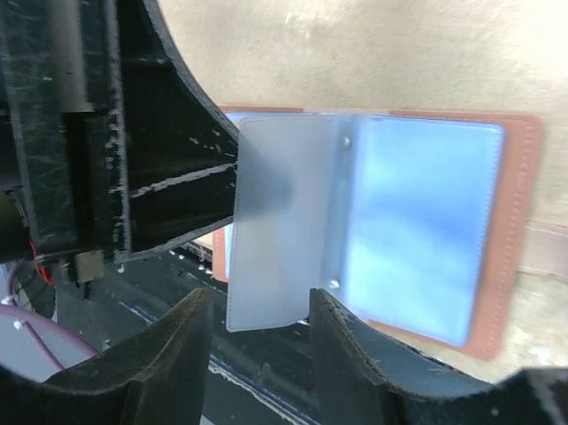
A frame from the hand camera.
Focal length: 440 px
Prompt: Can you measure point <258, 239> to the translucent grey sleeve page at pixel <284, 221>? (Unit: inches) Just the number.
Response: 0.6

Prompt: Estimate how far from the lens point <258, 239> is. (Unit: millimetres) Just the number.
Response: 185

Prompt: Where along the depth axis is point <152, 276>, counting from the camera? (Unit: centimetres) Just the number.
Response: 30.5

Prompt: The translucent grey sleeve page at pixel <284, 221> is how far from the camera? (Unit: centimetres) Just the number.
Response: 19.3

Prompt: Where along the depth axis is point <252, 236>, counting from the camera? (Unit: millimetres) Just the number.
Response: 182

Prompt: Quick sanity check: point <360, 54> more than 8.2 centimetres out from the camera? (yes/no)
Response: yes

